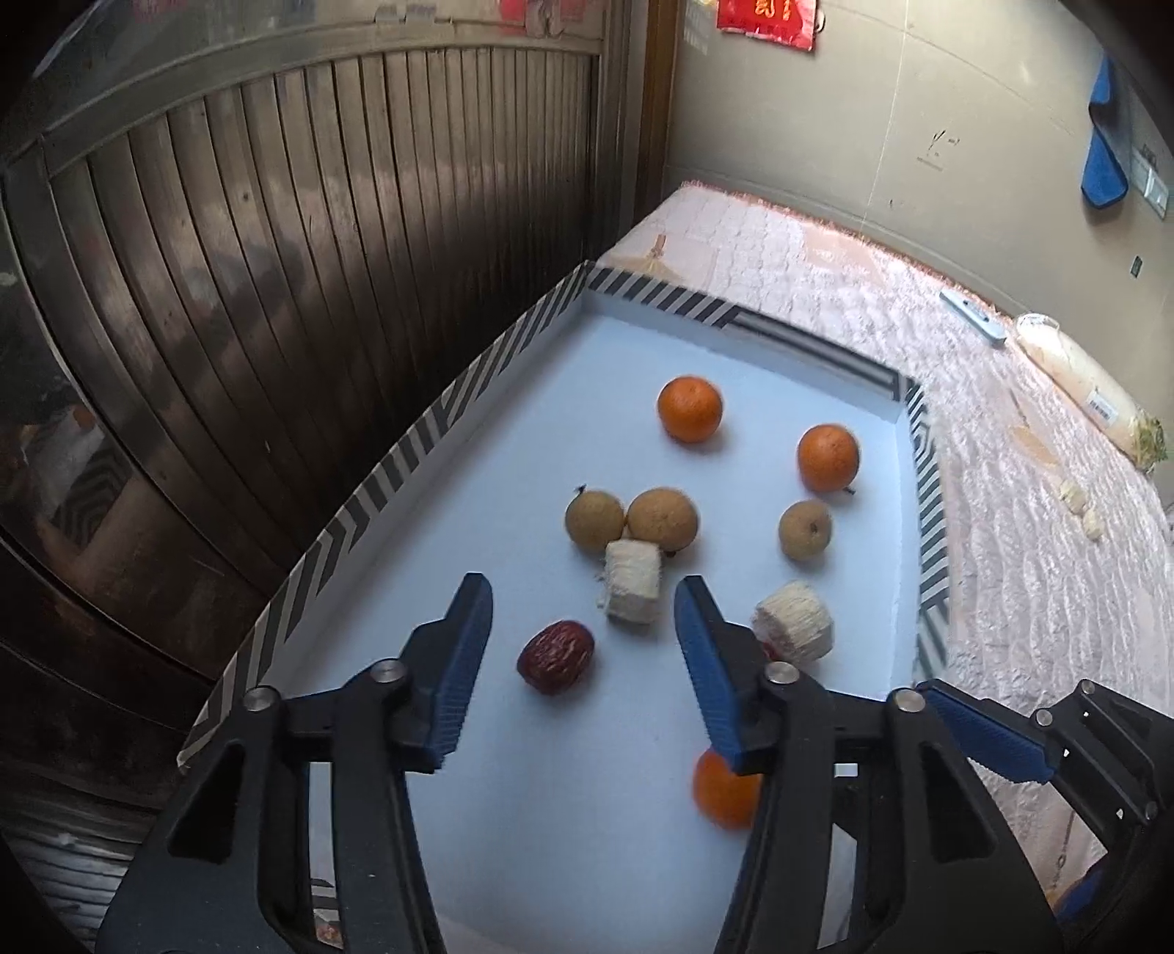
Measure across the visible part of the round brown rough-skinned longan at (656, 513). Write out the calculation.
True size: about 2.7 cm
Edge pixels: (632, 502), (696, 532)
Size in pixels = sqrt((696 - 632)^2 + (532 - 502)^2) = 71 px
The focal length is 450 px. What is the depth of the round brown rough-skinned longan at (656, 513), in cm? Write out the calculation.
Distance = focal length * true size / size in pixels = 450 * 2.7 / 71 = 17.1 cm
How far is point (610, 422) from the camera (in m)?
0.22
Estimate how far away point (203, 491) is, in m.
0.18
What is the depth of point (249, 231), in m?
0.16
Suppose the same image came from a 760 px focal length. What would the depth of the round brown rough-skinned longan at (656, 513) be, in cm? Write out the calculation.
Distance = focal length * true size / size in pixels = 760 * 2.7 / 71 = 28.9 cm
